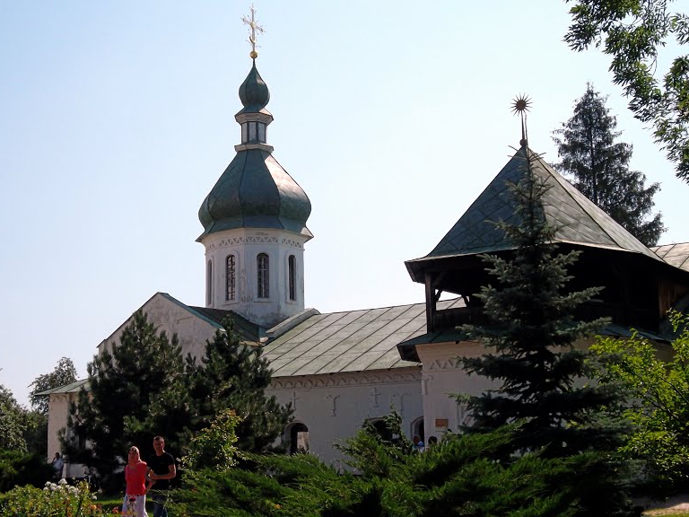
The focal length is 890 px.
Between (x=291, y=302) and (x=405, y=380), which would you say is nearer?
(x=405, y=380)

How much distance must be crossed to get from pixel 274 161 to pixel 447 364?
1649 centimetres

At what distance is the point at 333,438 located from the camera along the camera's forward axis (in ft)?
77.6

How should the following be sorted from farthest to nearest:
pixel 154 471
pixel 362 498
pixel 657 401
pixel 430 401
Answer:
pixel 430 401 → pixel 154 471 → pixel 657 401 → pixel 362 498

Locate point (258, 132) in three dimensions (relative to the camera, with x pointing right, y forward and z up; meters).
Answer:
(-3.09, 32.02, 4.55)

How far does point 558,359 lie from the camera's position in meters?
11.5

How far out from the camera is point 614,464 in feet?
32.8

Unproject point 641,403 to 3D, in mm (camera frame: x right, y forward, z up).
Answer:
(3708, 11081, -1807)

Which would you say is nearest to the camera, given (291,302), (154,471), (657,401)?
(657,401)

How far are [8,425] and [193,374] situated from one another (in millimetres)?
16769

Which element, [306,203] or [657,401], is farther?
[306,203]

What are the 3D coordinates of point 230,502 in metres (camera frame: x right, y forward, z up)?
(-0.91, 7.02, -1.93)

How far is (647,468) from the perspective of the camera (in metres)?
10.8

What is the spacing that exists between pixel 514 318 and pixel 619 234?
6.29 m

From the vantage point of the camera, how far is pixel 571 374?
1158cm

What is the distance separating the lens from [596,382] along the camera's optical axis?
1264 cm

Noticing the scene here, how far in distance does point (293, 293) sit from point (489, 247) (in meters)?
15.8

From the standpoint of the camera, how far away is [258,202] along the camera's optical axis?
99.1 ft

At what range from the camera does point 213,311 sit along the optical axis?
28.7 m

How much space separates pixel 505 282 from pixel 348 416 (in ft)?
40.9

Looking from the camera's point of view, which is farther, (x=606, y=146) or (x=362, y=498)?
(x=606, y=146)

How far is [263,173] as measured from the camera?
30.5m

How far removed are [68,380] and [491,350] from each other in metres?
50.9
